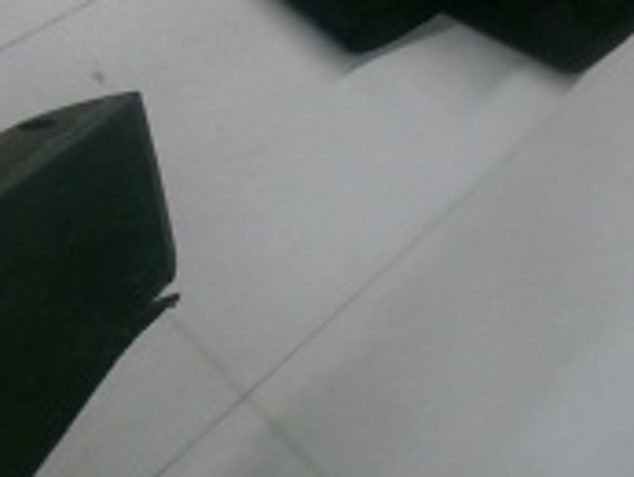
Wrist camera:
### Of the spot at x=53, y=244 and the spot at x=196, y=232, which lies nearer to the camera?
the spot at x=53, y=244

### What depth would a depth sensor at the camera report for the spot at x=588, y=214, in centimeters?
approx. 17.0 centimetres

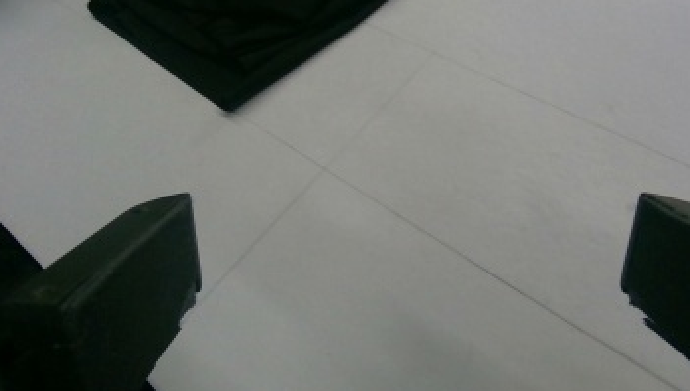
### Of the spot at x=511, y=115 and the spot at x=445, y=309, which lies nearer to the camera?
the spot at x=445, y=309

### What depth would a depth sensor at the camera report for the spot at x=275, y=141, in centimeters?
approx. 21.4 centimetres

